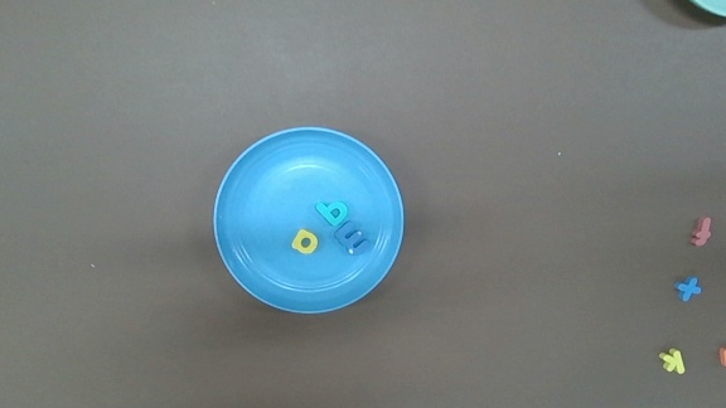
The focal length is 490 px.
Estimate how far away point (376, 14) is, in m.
0.495
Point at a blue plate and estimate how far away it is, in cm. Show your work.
Position in the image: (310, 208)
Edge pixels: (214, 220), (402, 220)
Size in pixels = 402 - 214 = 188 px
Real size ~ 19.7 cm
Distance from the camera = focal length * real size / size in pixels = 490 * 19.7 / 188 = 51.3 cm
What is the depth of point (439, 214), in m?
0.544
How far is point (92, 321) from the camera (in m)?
0.543
